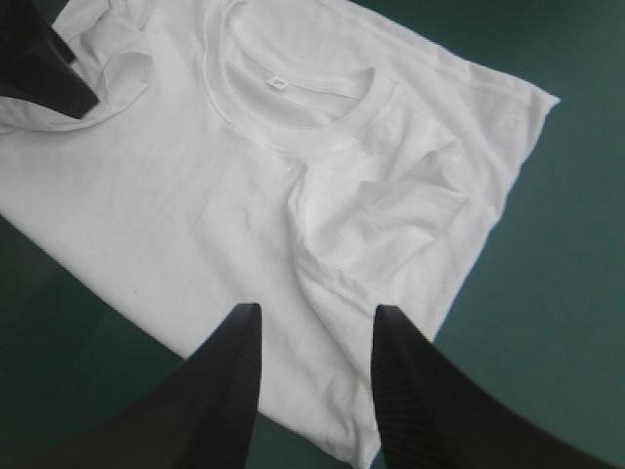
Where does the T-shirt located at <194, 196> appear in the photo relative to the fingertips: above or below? above
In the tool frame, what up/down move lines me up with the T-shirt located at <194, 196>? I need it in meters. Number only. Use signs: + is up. -0.055
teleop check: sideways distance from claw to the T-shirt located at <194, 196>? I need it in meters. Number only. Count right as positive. -0.098
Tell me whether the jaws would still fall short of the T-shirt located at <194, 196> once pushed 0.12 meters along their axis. yes
